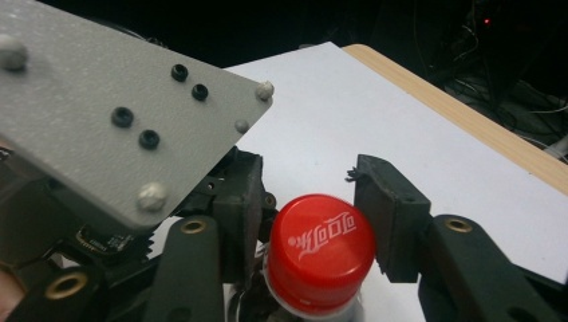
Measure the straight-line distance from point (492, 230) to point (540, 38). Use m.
~1.387 metres
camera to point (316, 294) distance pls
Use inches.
2.9 inches, roughly.
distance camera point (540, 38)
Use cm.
121.7 centimetres from the camera.
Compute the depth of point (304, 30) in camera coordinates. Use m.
Depth: 1.556 metres.
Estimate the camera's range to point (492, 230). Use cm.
That's 30.2 centimetres.
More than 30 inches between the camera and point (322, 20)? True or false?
true
